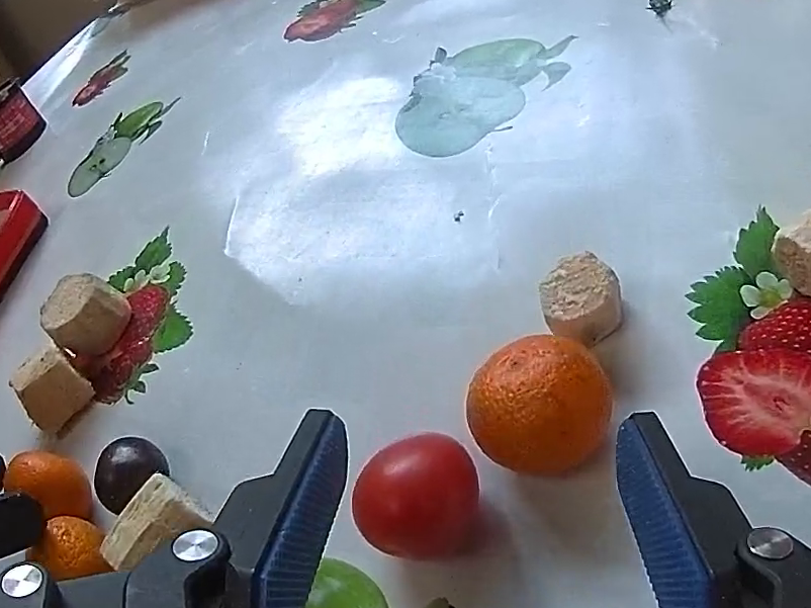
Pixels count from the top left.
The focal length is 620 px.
### Turned a quarter turn counterclockwise, would the red tomato at (x=414, y=501) sit above the bigger orange at (x=543, y=400) in the picture?
A: yes B: no
B

### To drag a cursor across this photo from the bigger orange at (x=543, y=400) to the red tomato at (x=414, y=501), which way would you move the mouse, left or right?
A: right B: left
B

### Which way should the gripper drift, left or right, to steer clear of the big orange at (x=37, y=473)?
A: left B: right
B

